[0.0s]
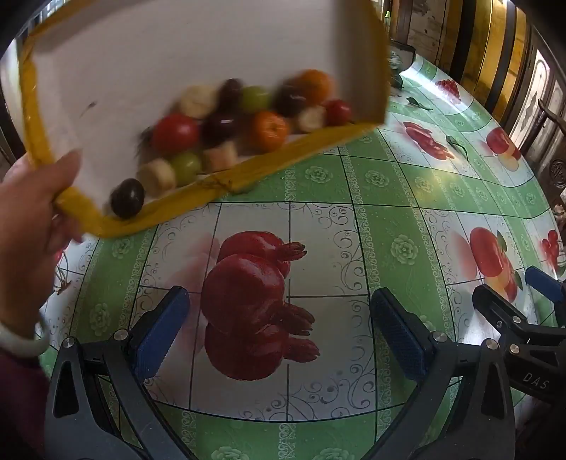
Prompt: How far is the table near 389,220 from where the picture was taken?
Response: 5.7 in

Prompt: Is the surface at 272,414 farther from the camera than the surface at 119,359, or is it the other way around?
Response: The surface at 272,414

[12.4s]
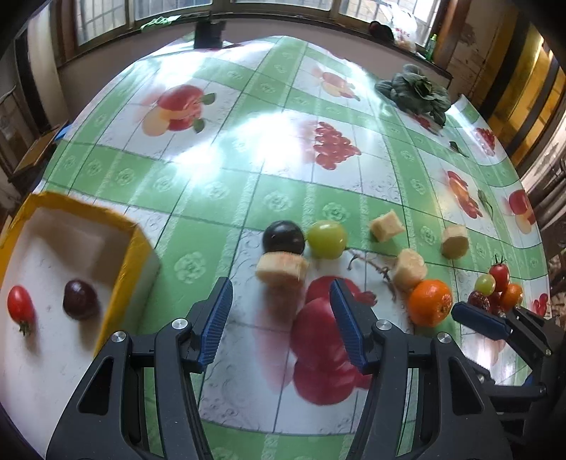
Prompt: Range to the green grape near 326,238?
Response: 5.5 in

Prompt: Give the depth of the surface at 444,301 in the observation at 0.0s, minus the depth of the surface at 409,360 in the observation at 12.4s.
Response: 1.8 in

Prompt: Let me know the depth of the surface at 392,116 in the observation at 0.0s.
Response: 10.0 in

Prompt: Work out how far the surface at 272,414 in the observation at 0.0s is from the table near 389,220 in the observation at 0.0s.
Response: 5.7 in

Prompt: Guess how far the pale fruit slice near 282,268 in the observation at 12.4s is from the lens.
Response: 4.8 in

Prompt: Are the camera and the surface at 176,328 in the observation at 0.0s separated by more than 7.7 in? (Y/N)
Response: N

